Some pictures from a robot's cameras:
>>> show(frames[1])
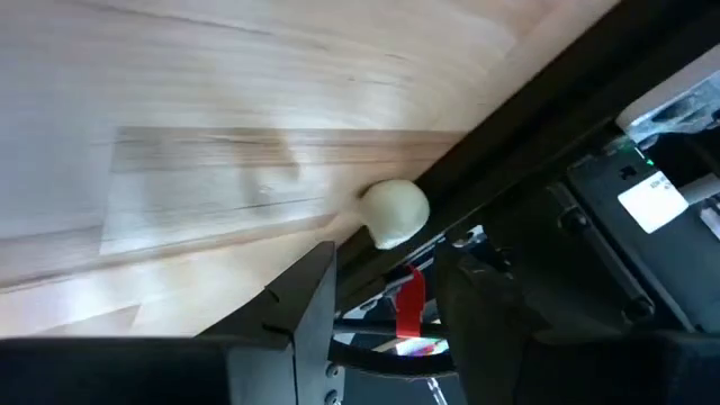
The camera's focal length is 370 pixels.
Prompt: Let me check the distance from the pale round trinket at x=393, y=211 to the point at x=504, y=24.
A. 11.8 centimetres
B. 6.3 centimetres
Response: B.

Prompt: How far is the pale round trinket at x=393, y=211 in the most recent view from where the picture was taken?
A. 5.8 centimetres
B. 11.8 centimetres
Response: B.

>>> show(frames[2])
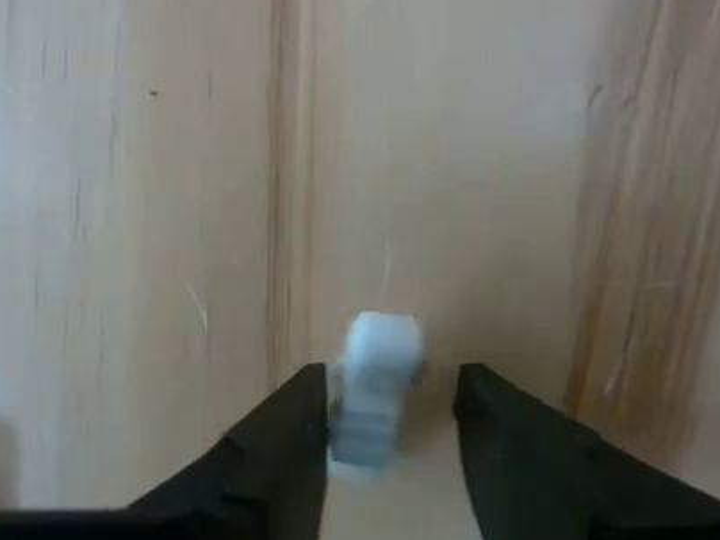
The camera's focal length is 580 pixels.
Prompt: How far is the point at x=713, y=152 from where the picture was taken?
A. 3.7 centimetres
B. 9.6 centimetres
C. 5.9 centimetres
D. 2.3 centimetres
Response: B.

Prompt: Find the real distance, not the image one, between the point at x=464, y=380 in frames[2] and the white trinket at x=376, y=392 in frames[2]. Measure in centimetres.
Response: 1.6 centimetres

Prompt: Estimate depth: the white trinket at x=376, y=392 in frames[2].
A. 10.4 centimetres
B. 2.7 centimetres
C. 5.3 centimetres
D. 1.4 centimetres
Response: A.

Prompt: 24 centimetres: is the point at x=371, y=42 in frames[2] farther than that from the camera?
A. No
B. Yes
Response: A.

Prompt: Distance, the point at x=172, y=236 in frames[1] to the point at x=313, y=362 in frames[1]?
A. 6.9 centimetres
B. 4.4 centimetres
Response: B.

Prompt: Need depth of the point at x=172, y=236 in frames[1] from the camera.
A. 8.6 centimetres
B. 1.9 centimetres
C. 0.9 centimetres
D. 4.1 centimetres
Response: A.

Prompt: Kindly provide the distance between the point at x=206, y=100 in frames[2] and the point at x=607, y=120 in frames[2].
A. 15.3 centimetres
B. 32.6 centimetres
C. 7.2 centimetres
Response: C.

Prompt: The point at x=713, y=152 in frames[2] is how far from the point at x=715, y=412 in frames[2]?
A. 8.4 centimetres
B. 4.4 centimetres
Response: B.

